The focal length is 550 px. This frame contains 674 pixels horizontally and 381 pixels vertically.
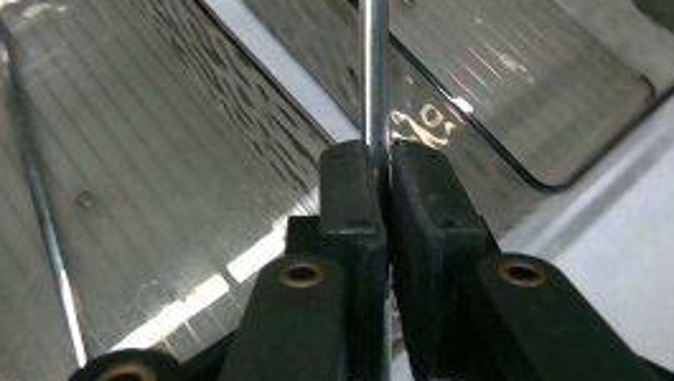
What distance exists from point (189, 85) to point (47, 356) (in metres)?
0.134

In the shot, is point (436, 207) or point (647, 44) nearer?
point (436, 207)

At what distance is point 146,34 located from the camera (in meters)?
0.279

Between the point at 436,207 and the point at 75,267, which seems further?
the point at 75,267

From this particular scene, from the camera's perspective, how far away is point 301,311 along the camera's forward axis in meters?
0.066

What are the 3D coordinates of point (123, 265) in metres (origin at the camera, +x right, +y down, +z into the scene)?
(-0.090, 0.031, 0.235)

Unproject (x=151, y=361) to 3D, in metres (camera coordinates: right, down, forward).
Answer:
(-0.020, 0.019, 0.061)

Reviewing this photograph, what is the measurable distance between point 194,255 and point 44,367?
0.070 m

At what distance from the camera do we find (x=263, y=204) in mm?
251

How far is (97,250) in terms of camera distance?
9.29 inches

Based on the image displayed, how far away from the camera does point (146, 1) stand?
25.7 cm

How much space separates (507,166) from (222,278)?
12.5 cm

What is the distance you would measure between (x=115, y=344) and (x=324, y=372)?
0.629ft

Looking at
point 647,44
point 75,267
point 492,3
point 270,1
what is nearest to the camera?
point 75,267

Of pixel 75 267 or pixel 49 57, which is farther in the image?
pixel 49 57

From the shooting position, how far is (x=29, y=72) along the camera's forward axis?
0.870 feet

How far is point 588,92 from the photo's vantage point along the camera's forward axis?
29.3 cm

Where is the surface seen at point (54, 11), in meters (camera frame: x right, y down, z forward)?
(-0.148, -0.094, 0.280)

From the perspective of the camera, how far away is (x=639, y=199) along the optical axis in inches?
10.77

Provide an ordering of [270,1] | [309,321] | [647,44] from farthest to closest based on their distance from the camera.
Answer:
[647,44], [270,1], [309,321]

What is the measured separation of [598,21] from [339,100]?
0.157 m

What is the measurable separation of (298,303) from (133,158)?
0.683 ft

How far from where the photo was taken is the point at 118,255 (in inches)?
9.30
